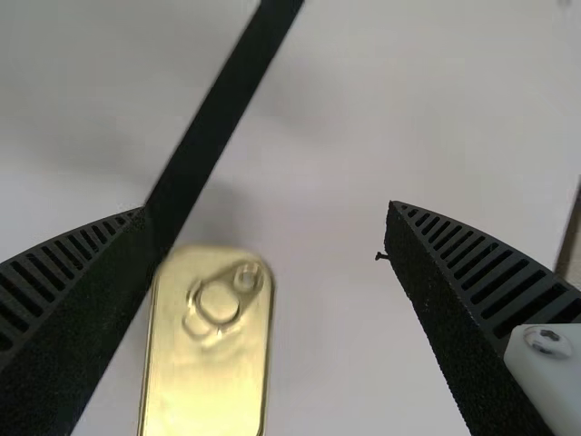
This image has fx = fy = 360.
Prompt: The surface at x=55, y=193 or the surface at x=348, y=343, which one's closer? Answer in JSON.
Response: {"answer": "surface at x=55, y=193"}

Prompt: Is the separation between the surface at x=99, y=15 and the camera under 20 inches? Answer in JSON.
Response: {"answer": true}

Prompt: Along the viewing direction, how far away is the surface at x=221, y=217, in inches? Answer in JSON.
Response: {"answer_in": 8.1}

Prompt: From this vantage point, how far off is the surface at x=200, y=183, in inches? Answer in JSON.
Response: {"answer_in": 7.9}

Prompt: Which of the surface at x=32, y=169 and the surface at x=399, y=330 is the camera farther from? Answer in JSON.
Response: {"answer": "surface at x=399, y=330"}

